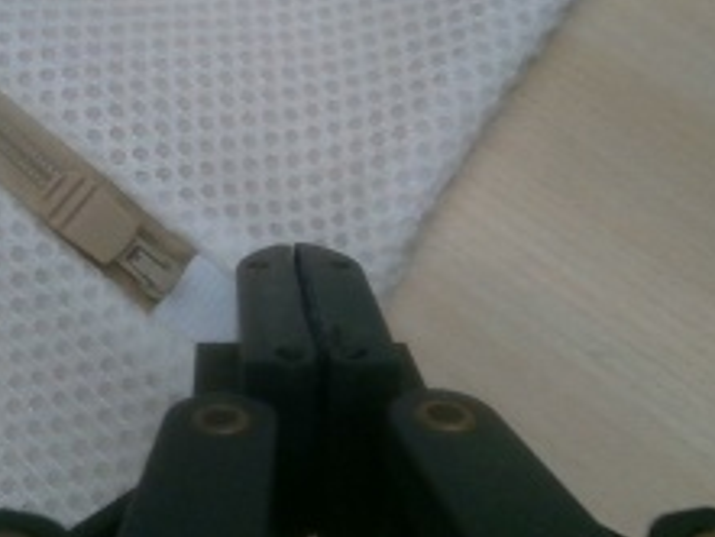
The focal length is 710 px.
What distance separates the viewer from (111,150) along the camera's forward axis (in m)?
0.128

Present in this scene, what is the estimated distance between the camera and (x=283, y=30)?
137mm

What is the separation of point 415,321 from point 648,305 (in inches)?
1.58

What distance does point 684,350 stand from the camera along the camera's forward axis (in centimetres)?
13.3

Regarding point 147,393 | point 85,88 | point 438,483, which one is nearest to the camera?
point 438,483

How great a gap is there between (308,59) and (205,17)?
2.3cm

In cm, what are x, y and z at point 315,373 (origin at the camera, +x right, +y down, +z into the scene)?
(-0.5, 1.1, 7.6)

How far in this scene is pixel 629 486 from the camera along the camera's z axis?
0.425ft

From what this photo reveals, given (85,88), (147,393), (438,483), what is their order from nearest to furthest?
(438,483), (147,393), (85,88)

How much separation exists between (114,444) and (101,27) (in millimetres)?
84

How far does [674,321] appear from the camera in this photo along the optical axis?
0.134 meters

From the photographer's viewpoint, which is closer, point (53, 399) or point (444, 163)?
point (53, 399)

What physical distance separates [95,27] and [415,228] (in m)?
0.075

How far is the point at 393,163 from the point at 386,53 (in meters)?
0.023

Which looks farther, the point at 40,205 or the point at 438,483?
the point at 40,205

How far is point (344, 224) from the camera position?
0.112m

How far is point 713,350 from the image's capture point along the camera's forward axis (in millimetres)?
133

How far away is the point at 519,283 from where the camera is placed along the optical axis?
0.134 metres

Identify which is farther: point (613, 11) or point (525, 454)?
point (613, 11)

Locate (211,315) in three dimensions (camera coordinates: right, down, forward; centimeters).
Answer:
(-2.2, 0.7, 10.3)

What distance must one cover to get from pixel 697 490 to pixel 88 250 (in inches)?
4.29

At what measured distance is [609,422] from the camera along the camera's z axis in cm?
13.1

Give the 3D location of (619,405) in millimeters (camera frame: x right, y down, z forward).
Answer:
(44, 24, 131)
